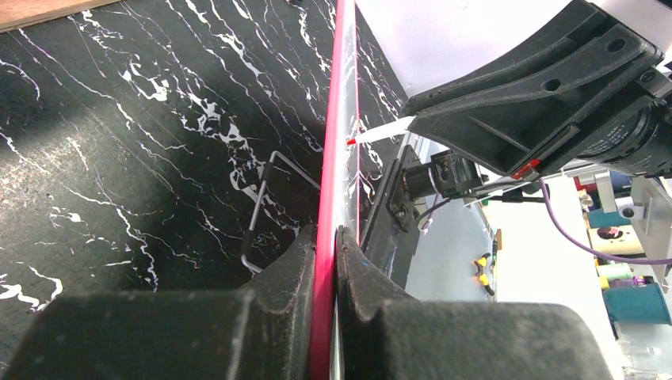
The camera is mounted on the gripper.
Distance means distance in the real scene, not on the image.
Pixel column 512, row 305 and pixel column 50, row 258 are 281 mm apart.
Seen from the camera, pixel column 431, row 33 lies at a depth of 742 mm.
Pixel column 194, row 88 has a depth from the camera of 344 mm.
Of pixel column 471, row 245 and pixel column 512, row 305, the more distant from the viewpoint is pixel column 471, row 245.
